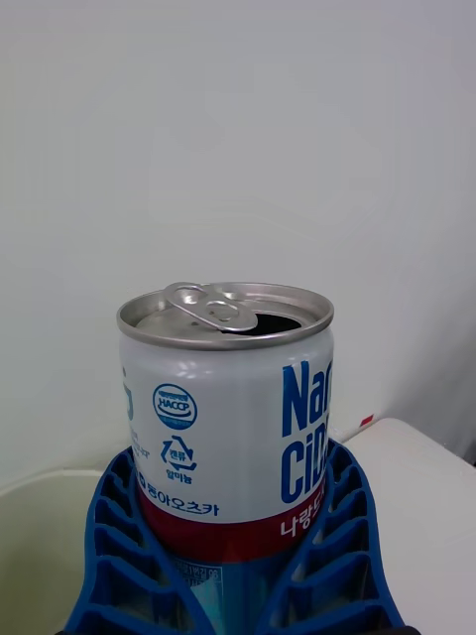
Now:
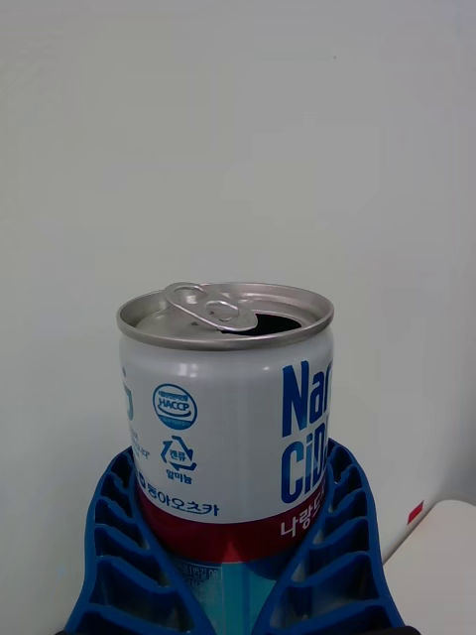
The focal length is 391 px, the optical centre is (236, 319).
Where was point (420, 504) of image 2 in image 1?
[371, 416]
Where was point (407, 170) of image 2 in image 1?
[401, 198]
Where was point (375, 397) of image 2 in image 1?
[354, 336]
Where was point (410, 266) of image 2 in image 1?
[392, 257]
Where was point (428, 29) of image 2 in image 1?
[432, 112]
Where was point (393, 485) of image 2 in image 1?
[355, 396]
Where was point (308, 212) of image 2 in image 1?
[335, 224]
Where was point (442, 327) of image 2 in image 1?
[409, 299]
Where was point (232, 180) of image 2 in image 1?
[299, 207]
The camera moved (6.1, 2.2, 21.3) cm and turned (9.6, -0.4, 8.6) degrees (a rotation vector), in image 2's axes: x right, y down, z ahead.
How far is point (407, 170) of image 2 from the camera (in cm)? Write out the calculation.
Same point in image 1: (401, 198)
Lens distortion: small
Without the rotation = (401, 198) rotated by (-9.6, 0.4, -8.6) degrees = (383, 244)
Parallax in y = 244 - 170 = 74 px
Pixels from centre = 244 - 319 = -75 px
Depth = (focal length * move down - pixels from centre * move ahead) / parallax = (391 * 2.2 - (-75) * 21.3) / 74 = (860.2 - (-1597.5)) / 74 = 2457.7 / 74 = 33.2 cm
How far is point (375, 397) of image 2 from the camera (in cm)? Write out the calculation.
Same point in image 1: (354, 336)
Lens distortion: small
Without the rotation = (354, 336) rotated by (-9.6, 0.4, -8.6) degrees = (365, 384)
Parallax in y = 384 - 397 = -13 px
Pixels from centre = 384 - 319 = 65 px
Depth = (focal length * move down - pixels from centre * move ahead) / parallax = (391 * 2.2 - 65 * 21.3) / (-13) = (860.2 - 1384.5) / (-13) = -524.3 / (-13) = 40.3 cm
